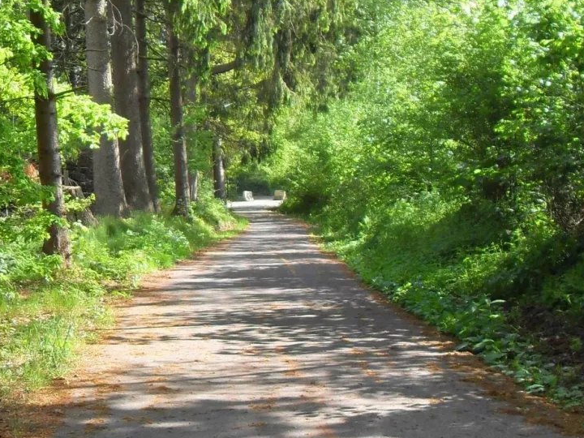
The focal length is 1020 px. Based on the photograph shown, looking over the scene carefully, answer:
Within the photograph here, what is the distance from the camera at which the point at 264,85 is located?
30.3 metres

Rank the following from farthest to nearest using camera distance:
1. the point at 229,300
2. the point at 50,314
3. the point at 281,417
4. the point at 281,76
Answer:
1. the point at 281,76
2. the point at 229,300
3. the point at 50,314
4. the point at 281,417

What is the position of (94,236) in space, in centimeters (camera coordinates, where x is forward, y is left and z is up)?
(2193, 427, -38)

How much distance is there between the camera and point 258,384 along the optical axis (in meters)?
9.68

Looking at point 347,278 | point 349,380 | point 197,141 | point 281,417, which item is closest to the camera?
point 281,417

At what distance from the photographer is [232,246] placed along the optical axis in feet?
107

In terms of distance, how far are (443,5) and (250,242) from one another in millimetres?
10227

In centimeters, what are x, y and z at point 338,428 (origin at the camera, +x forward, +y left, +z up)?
(791, -35, -161)

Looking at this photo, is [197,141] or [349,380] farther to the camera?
[197,141]

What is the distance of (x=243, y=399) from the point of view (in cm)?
899

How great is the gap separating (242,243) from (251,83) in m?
9.85

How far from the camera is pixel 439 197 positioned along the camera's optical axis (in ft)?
80.5

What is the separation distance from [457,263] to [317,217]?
33.6 m

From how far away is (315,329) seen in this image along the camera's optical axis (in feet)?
43.6

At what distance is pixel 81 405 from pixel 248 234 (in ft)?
106

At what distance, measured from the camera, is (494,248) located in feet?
55.3

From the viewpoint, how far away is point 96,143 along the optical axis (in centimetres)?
1887

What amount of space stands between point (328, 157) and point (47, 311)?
1330 inches

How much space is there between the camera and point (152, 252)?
2332 cm

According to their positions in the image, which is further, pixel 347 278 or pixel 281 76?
pixel 281 76

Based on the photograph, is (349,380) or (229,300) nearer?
(349,380)

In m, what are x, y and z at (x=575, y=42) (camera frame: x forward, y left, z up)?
(12.40, -3.37, 2.10)

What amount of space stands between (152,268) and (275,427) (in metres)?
14.1
